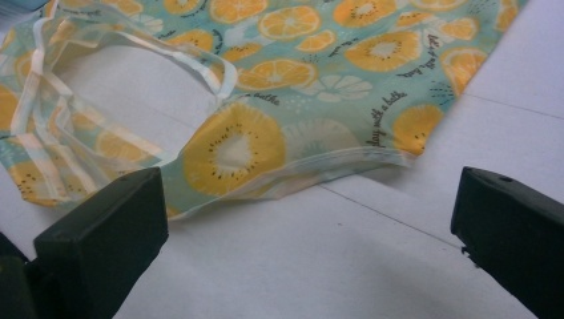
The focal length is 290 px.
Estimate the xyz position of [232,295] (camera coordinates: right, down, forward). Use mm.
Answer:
(-21, 60, 127)

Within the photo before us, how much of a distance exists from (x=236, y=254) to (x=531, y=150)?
15.4cm

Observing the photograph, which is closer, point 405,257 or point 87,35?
point 405,257

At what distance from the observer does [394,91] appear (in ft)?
0.480

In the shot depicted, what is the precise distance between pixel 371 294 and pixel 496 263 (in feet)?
0.184

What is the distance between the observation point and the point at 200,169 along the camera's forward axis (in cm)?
12.5

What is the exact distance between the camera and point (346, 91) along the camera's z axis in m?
0.150

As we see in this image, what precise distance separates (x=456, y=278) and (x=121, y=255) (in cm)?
12.3

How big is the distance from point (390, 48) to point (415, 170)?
81 millimetres

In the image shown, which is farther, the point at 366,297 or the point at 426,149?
the point at 426,149

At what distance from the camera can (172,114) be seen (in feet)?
0.631

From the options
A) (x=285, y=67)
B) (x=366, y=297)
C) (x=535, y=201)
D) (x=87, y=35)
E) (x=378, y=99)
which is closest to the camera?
(x=535, y=201)

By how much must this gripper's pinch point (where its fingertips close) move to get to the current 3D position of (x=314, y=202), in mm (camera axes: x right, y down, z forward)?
(8, 13, 32)

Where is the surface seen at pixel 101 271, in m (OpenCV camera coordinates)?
(-0.038, 0.024, 0.061)

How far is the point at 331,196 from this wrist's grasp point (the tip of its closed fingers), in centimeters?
3.8

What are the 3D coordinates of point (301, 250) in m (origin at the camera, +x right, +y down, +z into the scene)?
(0.009, 0.042, 0.133)

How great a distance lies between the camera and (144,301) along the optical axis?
0.432ft

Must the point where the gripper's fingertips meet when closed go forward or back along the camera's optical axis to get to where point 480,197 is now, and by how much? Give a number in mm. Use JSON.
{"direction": "back", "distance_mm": 34}

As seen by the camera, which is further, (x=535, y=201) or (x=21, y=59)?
(x=21, y=59)

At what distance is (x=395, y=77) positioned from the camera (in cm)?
15.5

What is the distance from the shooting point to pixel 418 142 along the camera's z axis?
0.458 ft

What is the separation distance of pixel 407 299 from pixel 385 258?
0.058 ft

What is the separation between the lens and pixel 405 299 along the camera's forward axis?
11.5cm

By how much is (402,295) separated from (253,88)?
4.94 inches

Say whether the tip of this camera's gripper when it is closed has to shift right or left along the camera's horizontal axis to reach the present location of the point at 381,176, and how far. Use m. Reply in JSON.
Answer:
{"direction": "right", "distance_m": 0.042}

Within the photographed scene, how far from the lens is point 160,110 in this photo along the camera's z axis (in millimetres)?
196

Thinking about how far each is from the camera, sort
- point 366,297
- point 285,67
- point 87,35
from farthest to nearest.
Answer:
point 87,35
point 285,67
point 366,297
